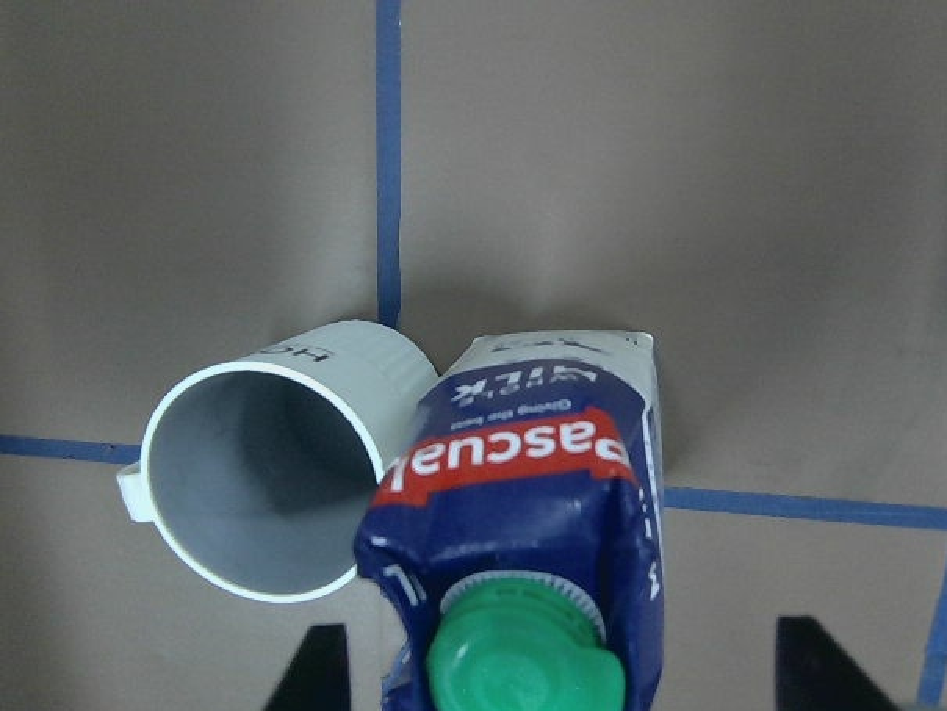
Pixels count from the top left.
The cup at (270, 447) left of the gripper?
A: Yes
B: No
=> A
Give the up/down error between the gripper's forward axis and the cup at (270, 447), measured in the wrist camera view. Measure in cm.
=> Up by 1 cm.
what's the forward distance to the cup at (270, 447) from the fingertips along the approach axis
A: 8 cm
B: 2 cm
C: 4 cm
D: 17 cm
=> D
